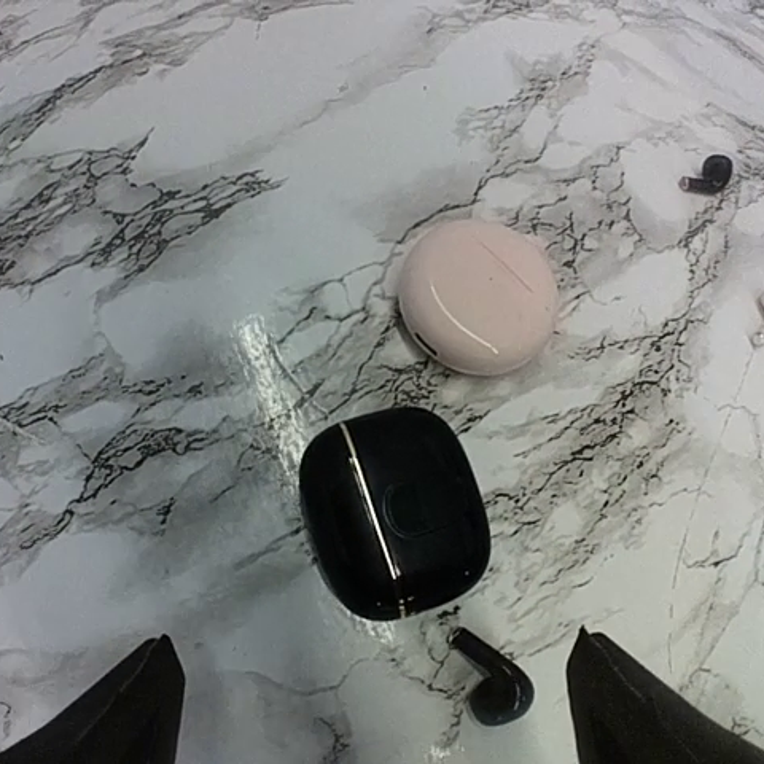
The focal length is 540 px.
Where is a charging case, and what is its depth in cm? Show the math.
Location: (479, 296)
Opposite edges: (398, 278), (556, 317)
Size in pixels = √((556 − 398)² + (317 − 278)²) = 163 px
Real size ≈ 4.8 cm
Distance from the camera = focal length × real size ÷ size in pixels = 540 × 4.8 ÷ 163 = 15.9 cm
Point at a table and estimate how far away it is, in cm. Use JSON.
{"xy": [91, 237], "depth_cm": 16.1}
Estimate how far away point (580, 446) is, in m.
0.162
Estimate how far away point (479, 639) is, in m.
0.136
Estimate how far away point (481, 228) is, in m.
0.156
